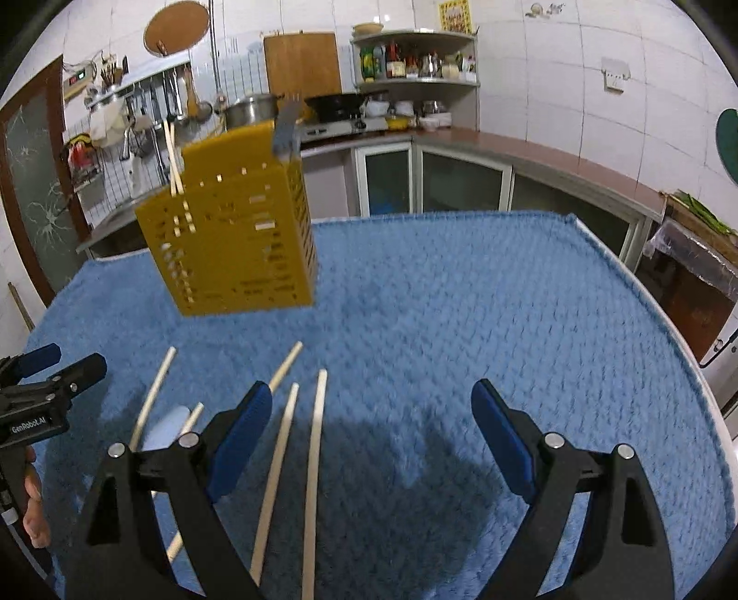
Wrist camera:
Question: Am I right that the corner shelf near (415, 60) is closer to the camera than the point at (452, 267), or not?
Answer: No.

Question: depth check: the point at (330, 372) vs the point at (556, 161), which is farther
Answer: My answer is the point at (556, 161).

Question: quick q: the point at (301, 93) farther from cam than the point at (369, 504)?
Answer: Yes.

